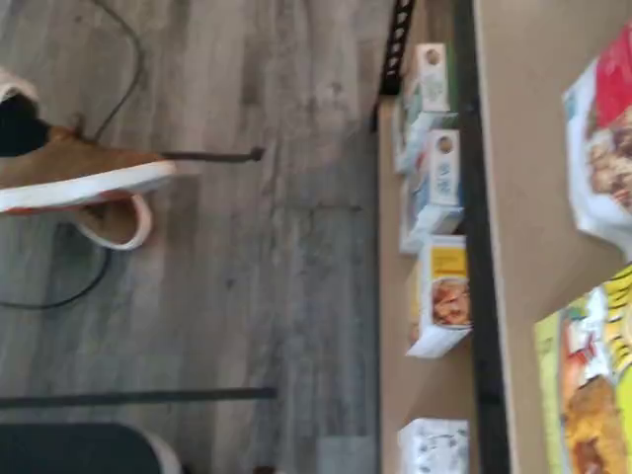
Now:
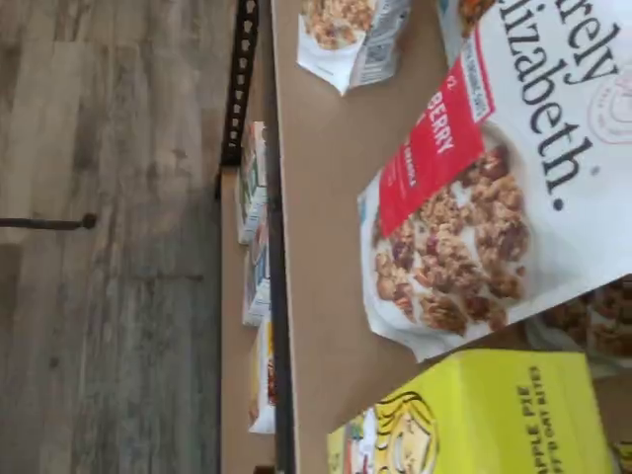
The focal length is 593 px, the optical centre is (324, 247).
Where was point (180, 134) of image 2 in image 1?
[337, 68]
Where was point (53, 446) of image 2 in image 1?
[232, 356]
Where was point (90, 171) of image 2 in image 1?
[256, 106]
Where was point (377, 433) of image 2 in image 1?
[608, 308]
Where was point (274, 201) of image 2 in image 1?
[469, 104]
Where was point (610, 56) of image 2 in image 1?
out of view
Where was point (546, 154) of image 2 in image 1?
out of view
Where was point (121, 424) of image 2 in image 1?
[289, 340]
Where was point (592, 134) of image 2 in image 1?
out of view
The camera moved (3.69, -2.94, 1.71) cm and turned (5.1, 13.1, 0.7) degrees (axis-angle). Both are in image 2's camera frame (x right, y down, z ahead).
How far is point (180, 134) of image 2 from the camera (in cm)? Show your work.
Same point in image 1: (337, 68)
Lens distortion: small
With the camera's turn undone = (337, 68) rotated by (-5.1, -13.1, -0.7) degrees = (199, 122)
Disparity in x = 199 - 180 = 19 px
Pixels from centre = 199 - 324 = -125 px
Depth = (focal length * move right - pixels from centre * move ahead) / disparity = (593 * 3.69 - (-125) * 1.71) / 19 = (2188.17 - (-213.75)) / 19 = 2401.92 / 19 = 126.4 cm
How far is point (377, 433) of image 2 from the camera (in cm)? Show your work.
Same point in image 1: (608, 308)
Lens distortion: small
With the camera's turn undone = (608, 308) rotated by (-5.1, -13.1, -0.7) degrees = (459, 353)
Disparity in x = 459 - 377 = 82 px
Pixels from centre = 459 - 324 = 135 px
Depth = (focal length * move right - pixels from centre * move ahead) / disparity = (593 * 3.69 - 135 * 1.71) / 82 = (2188.17 - 230.85) / 82 = 1957.32 / 82 = 23.9 cm
